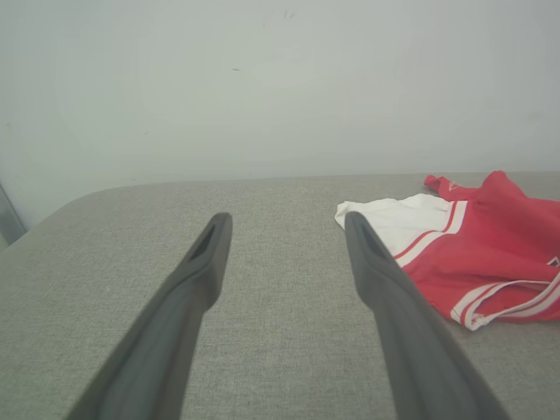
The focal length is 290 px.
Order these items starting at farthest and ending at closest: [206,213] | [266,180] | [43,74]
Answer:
[43,74], [266,180], [206,213]

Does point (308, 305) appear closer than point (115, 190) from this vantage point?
Yes

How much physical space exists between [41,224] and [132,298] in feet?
0.873

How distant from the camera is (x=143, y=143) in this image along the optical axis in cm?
64.0

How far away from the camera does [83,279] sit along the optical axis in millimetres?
296

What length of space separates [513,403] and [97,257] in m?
0.393

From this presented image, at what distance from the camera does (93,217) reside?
411mm

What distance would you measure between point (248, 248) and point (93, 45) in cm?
53.2

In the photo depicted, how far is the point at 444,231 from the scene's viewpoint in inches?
12.22

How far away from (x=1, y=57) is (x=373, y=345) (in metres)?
0.816

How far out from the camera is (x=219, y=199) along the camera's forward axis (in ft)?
1.384

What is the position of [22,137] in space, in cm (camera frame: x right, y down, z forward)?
(-57.5, -16.1, 64.1)

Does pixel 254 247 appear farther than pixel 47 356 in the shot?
Yes

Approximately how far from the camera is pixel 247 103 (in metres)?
0.587

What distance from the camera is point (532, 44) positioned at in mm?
505

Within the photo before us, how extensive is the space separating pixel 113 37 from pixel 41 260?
43.3 centimetres

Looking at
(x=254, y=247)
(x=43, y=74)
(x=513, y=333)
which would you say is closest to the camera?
(x=513, y=333)

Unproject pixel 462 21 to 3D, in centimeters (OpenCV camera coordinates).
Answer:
(34.5, -35.7, 49.5)

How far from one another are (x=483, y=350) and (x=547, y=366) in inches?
1.77

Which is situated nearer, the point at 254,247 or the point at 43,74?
the point at 254,247

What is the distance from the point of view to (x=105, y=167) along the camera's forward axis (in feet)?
2.205

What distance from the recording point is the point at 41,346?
0.769ft

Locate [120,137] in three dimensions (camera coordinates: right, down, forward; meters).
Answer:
(-0.349, -0.158, 0.633)
